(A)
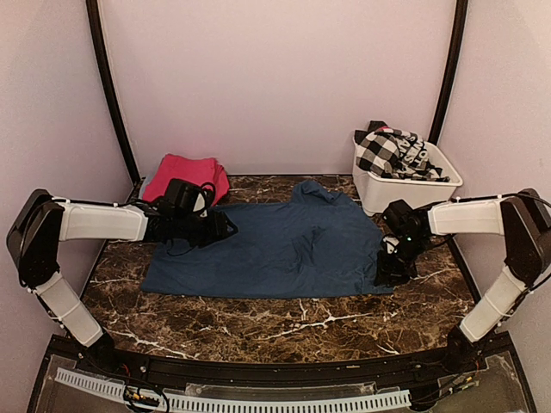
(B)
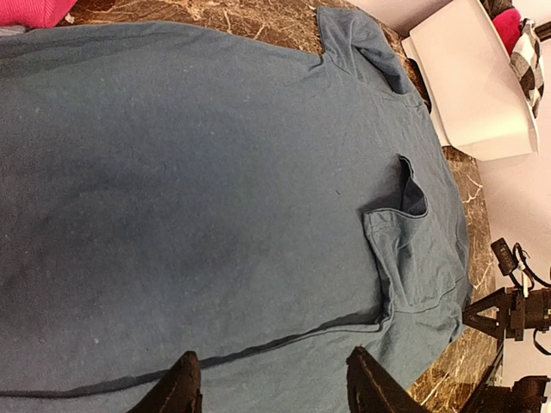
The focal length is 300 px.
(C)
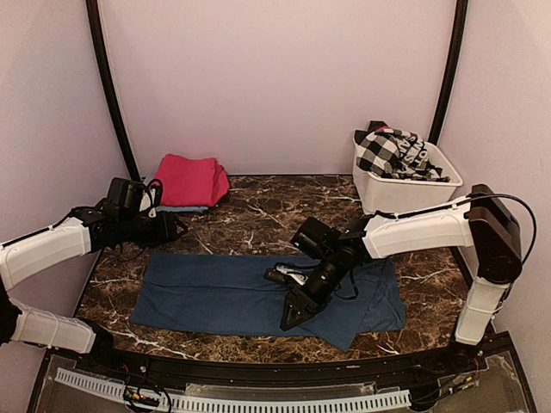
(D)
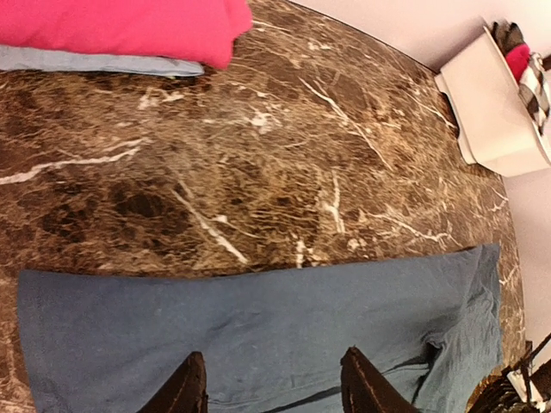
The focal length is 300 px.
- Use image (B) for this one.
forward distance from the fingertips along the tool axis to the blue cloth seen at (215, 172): 13 centimeters
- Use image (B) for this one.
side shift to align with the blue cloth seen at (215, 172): Left 4 centimeters
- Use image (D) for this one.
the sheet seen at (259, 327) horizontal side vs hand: Left
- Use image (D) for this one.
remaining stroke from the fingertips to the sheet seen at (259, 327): 11 centimeters
